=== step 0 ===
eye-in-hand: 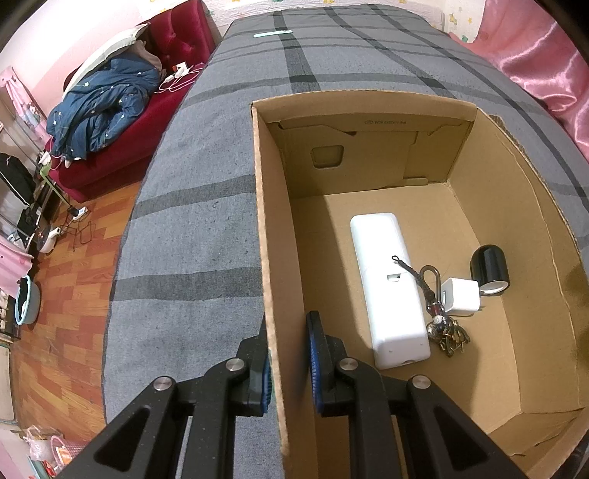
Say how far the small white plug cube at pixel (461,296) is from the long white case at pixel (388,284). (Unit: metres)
approx 0.066 m

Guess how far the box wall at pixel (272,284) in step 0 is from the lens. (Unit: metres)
Its depth is about 0.088 m.

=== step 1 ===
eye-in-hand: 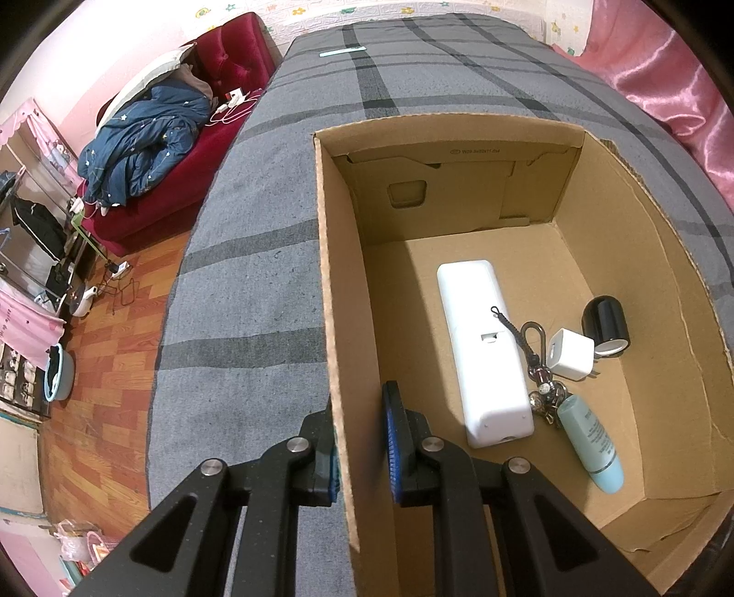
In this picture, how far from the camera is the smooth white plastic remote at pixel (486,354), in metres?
That's 0.170 m.

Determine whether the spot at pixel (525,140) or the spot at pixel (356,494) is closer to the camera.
The spot at pixel (356,494) is closer to the camera.

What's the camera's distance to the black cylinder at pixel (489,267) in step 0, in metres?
About 0.159 m.

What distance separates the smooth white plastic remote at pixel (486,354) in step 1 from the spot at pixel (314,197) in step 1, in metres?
~0.235 m

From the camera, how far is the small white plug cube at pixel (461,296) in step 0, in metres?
Estimated at 0.154 m.

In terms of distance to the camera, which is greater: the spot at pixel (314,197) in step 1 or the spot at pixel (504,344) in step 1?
The spot at pixel (314,197) in step 1, by depth.

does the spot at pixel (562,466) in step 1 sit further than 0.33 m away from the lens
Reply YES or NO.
NO

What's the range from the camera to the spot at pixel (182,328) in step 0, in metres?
Roughly 0.188 m.

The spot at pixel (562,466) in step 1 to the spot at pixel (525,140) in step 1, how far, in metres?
About 0.238 m apart.

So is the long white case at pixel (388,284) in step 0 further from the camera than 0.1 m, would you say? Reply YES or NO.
YES

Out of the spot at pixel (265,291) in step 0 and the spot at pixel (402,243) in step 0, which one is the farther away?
The spot at pixel (402,243) in step 0, it's more distant.

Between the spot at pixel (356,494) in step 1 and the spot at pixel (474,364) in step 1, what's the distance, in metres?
Around 0.126 m.

